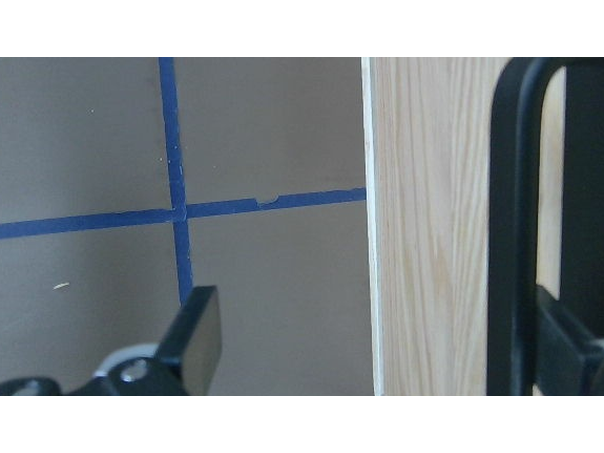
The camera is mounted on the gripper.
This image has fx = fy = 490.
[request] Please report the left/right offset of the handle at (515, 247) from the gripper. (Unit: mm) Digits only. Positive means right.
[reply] 37
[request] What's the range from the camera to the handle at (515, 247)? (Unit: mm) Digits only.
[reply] 128
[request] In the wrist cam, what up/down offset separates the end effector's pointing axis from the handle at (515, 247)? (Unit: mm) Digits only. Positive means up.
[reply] 27
